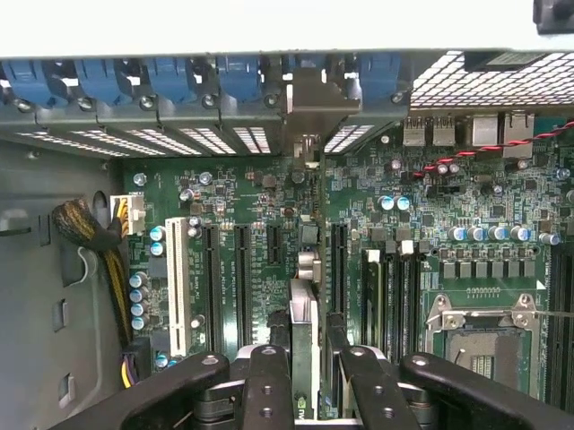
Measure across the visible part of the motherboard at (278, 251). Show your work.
Physical size ~ 27.8 cm
Edge pixels: (129, 243), (553, 266)
Size in the image = sqrt((553 - 129)**2 + (266 - 243)**2) = 425 px
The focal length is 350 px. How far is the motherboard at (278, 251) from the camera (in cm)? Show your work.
Distance = focal length * physical size / size in the image = 350 * 27.8 / 425 = 22.9 cm
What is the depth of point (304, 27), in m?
0.073
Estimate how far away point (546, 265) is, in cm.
22.9
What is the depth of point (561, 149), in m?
0.225
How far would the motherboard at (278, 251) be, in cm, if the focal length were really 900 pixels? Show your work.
Distance = focal length * physical size / size in the image = 900 * 27.8 / 425 = 58.9 cm
